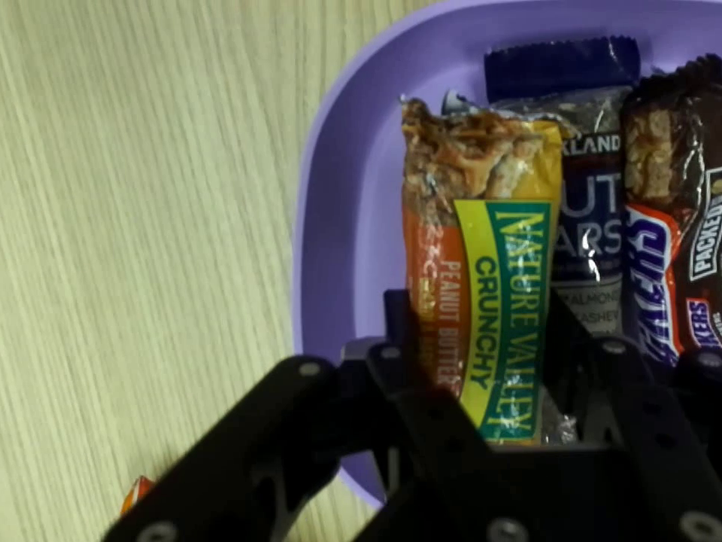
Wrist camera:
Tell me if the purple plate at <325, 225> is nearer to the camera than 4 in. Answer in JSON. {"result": false}
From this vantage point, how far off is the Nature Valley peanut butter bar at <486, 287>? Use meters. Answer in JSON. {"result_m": 0.144}
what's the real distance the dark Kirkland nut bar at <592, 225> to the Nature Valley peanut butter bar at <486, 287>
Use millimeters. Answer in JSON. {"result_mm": 48}
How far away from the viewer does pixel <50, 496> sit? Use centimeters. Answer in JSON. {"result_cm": 27.1}
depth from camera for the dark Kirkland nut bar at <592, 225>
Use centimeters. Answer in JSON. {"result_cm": 16.8}
